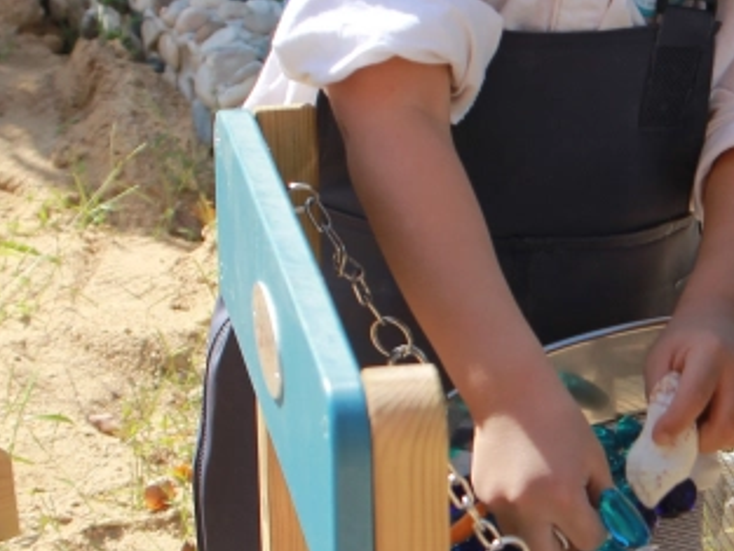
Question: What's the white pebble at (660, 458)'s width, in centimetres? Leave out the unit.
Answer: 3.0

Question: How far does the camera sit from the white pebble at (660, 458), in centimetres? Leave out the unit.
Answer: 139.2

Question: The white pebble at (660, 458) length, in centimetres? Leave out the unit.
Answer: 6.0

